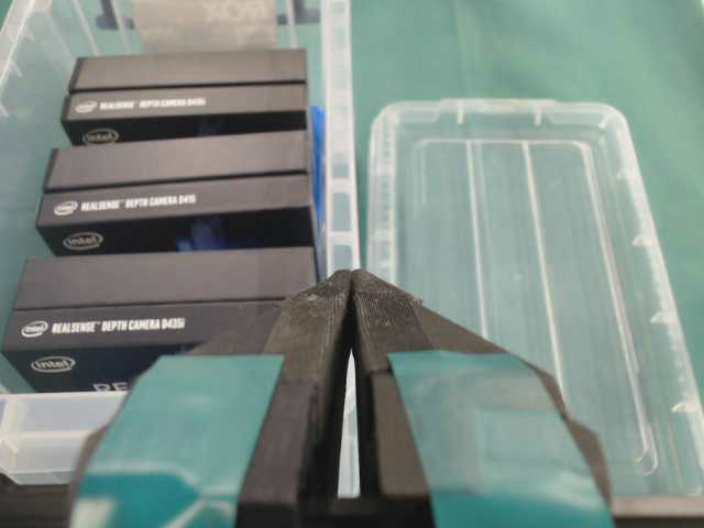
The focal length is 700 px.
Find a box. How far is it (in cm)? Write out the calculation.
Location: (96, 118)
Edge pixels: (61, 119), (306, 107)
Size in the image = √((306 - 61)² + (119 - 107)²) = 245 px
Actual size ≈ 14.4 cm
Depth = focal length × actual size / size in the image = 700 × 14.4 / 245 = 41.1 cm
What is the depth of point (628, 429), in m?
0.413
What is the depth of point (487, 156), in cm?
54.2
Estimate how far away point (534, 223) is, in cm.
50.3
